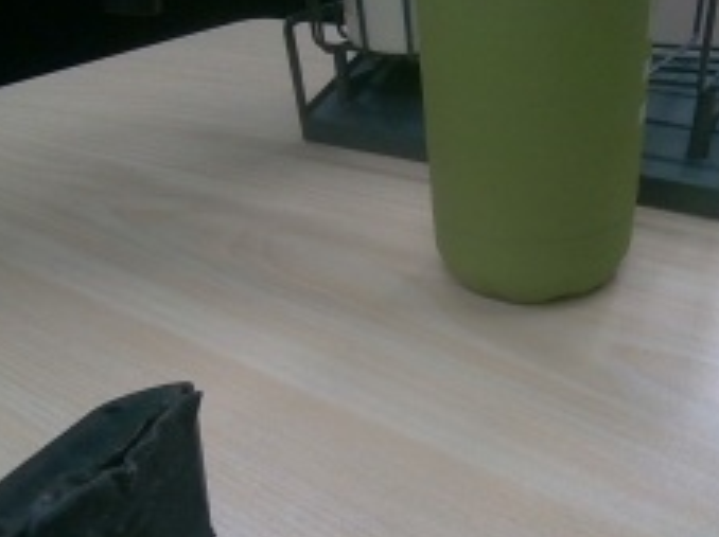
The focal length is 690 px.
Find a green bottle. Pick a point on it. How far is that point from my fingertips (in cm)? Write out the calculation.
Where the fingertips would meet: pixel (502, 402), depth ≈ 11.2 cm
Green bottle: pixel (536, 46), depth ≈ 19.1 cm
Forward = object depth - fingertip depth = 19.1 - 11.2 = 7.9 cm
Right of the fingertips ≈ 1.6 cm
Down from the fingertips ≈ -9.4 cm
Distance = √(forward² + right² + down²) = √(7.9² + 1.6² + (-9.4)²) = 12.4 cm
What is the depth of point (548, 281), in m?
0.230
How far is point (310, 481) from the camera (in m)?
0.177
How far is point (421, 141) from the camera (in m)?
0.337
